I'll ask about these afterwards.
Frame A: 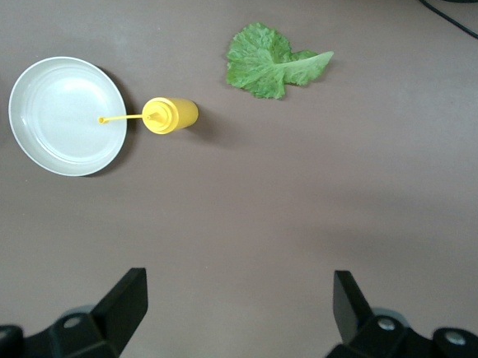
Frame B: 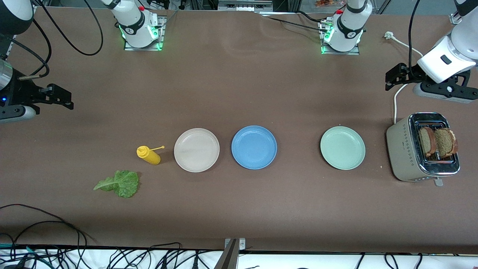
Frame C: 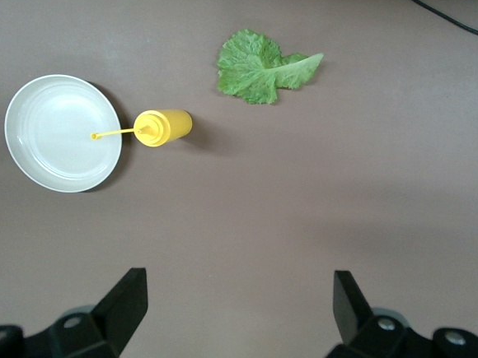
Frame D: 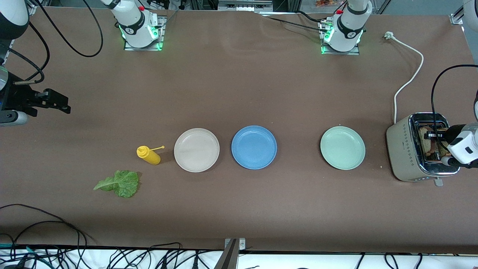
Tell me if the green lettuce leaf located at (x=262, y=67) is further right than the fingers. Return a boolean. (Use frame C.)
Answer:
true
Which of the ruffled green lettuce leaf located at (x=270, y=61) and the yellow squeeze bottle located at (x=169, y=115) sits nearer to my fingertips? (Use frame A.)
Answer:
Looks like the yellow squeeze bottle.
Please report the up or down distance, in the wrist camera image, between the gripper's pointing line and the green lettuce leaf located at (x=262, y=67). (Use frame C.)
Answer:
Nudge it 169mm up.
